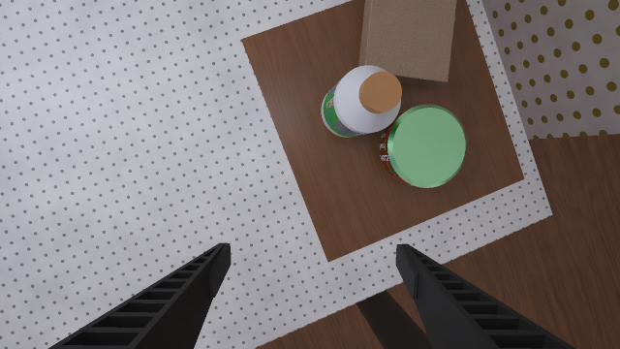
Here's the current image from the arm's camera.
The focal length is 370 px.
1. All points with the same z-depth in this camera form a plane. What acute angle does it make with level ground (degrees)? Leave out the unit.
8
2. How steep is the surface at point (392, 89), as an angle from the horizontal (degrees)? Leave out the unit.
0
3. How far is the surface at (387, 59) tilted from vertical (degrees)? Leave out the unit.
90
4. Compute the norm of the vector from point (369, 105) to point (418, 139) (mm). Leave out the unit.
114
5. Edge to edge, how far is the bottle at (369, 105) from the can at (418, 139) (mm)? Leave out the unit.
15
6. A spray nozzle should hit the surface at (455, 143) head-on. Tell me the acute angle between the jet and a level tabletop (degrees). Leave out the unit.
90
